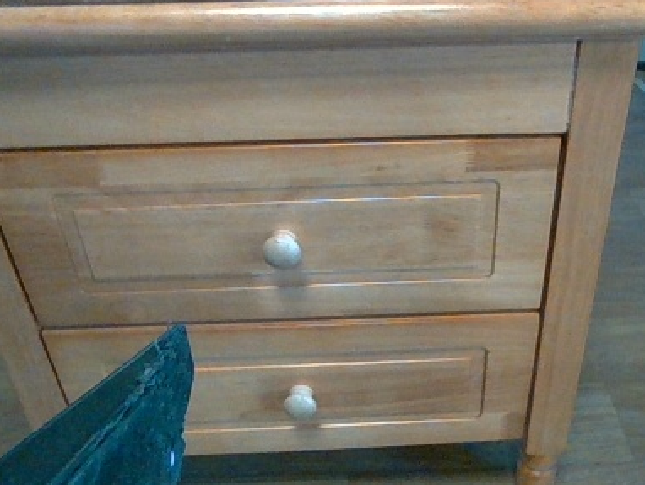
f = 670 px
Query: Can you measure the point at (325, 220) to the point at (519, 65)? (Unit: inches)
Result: 6.4 in.
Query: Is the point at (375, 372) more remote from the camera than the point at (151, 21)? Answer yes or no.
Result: Yes.
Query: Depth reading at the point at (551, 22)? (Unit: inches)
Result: 14.1 in.
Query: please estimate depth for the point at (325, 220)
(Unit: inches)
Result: 17.9 in.
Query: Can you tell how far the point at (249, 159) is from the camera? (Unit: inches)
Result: 16.9 in.
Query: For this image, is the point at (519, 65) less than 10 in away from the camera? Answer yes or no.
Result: No.
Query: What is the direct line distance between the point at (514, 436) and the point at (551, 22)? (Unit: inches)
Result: 14.6 in.
